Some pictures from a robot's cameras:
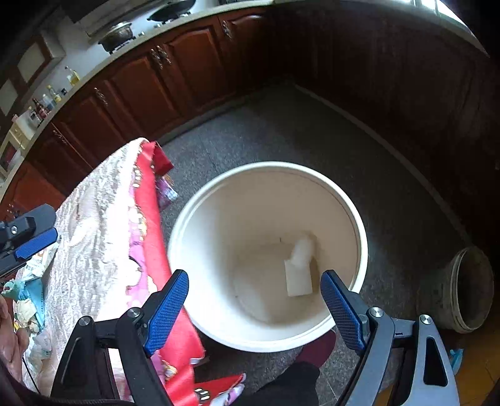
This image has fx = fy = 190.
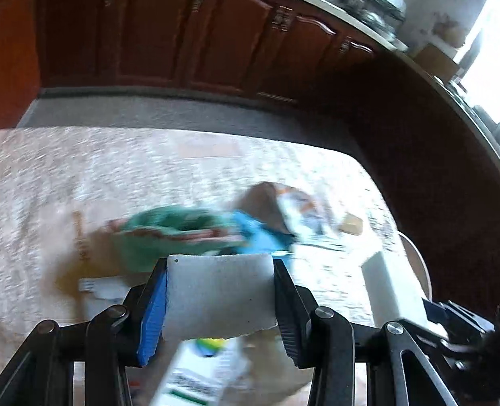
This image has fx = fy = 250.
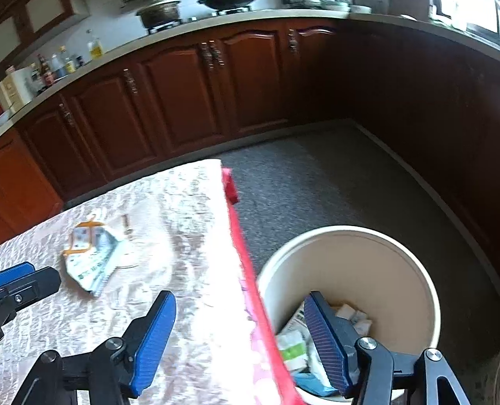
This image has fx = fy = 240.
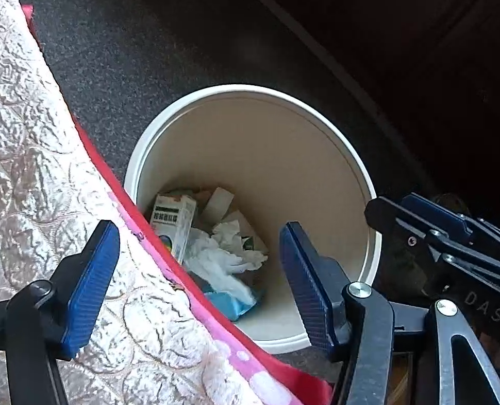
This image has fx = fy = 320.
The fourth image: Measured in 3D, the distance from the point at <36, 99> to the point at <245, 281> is 380 mm.
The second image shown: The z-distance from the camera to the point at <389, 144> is 1389 mm.
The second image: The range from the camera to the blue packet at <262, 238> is 244 mm.
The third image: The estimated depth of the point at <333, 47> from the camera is 1135 mm.
